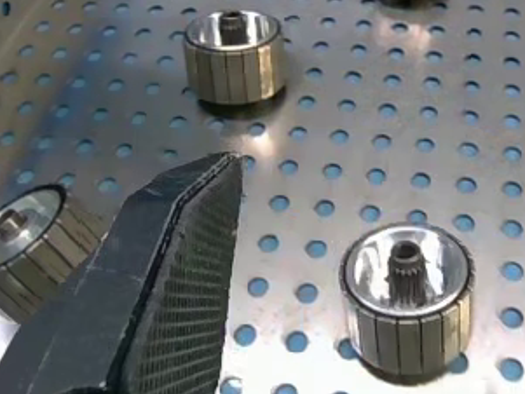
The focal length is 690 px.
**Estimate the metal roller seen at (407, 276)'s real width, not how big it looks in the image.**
3.2 centimetres

